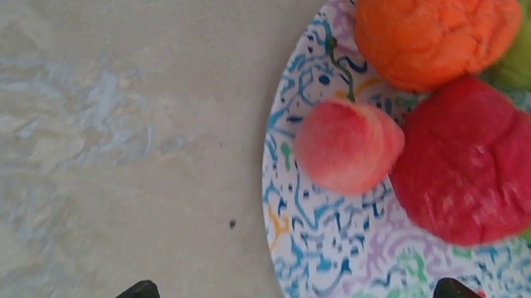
Query: Please say whether the red fruit at (480, 169) is too wide for gripper fingers that open to 100 mm.
Result: no
Query: Compared with the bumpy orange toy fruit at (440, 17), which side is the plate at (359, 272) on in the image, left or right?
Result: left
Query: On the image's horizontal axis, does the red fruit at (480, 169) fall left or right of the plate at (359, 272)?
Result: right
Query: To reach the bumpy orange toy fruit at (440, 17), which vertical direction in the picture must the red fruit at (480, 169) travel?
Result: up
Query: To bring the plate at (359, 272) over to the red fruit at (480, 169), does the robot need to move it down or up in the image?
Result: up
